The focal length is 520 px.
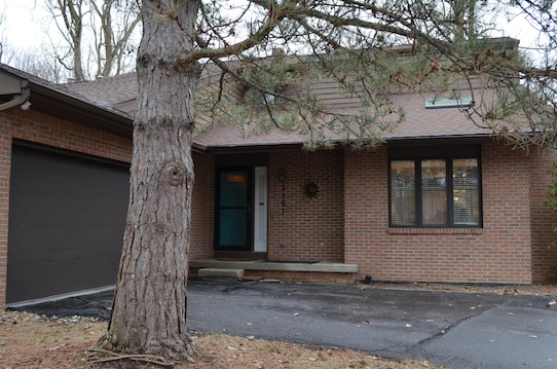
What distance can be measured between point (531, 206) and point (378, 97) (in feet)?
20.0

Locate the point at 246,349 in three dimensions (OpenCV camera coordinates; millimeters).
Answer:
(-317, 1619, 5049)

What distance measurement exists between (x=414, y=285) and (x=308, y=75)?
5683 mm

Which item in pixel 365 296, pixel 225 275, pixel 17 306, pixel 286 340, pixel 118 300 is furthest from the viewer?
pixel 225 275

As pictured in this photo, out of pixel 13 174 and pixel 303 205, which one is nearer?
pixel 13 174

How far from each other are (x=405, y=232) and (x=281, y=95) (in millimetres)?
4995

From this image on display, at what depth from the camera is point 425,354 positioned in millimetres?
5177

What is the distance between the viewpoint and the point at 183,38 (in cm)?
470

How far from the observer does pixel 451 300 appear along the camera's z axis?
841cm

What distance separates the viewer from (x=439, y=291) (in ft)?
31.1

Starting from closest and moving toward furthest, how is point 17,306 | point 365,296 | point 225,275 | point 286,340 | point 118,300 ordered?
point 118,300 → point 286,340 → point 17,306 → point 365,296 → point 225,275

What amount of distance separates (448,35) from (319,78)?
6.39ft

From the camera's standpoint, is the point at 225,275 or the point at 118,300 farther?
the point at 225,275

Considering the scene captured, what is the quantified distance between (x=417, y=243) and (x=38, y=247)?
699 cm

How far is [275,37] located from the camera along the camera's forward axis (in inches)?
194

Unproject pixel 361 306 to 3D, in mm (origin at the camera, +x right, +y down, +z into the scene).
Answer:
(1240, 1835, 7757)

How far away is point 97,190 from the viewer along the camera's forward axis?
345 inches

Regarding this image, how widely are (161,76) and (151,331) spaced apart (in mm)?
2177

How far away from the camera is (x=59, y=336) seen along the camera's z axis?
17.5 ft

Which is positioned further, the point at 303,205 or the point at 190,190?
the point at 303,205

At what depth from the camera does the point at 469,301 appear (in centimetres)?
832

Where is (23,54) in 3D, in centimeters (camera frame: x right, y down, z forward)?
(-1229, -623, 2472)

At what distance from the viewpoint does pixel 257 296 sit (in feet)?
28.1
